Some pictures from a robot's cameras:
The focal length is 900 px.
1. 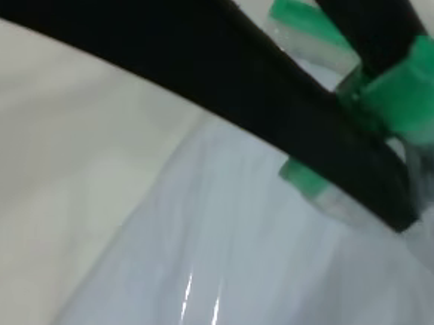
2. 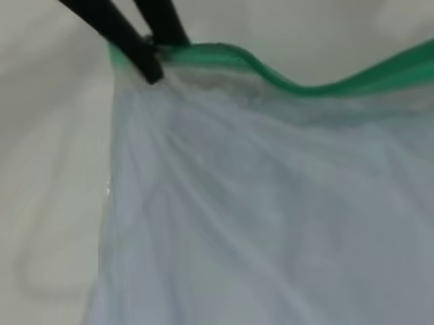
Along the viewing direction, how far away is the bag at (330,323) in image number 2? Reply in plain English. From where the picture was taken, the bag at (330,323) in image number 2 is about 33.2 cm away.
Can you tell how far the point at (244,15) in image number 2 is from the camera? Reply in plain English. The range from the camera to the point at (244,15) in image number 2 is 42.5 cm.
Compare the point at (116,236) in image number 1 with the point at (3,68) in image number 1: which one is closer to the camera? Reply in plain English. Comparing the point at (116,236) in image number 1 with the point at (3,68) in image number 1, the nearer to the camera is the point at (116,236) in image number 1.
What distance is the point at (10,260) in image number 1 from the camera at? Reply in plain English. From the lens, the point at (10,260) in image number 1 is about 39.1 cm away.
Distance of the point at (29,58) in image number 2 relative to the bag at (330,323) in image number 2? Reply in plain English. The actual distance between the bag at (330,323) in image number 2 and the point at (29,58) in image number 2 is close to 24.7 cm.
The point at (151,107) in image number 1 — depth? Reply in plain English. The point at (151,107) in image number 1 lies at roughly 38.3 cm from the camera.
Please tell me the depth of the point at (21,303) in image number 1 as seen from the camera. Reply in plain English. The point at (21,303) in image number 1 is at a depth of 37.8 cm.
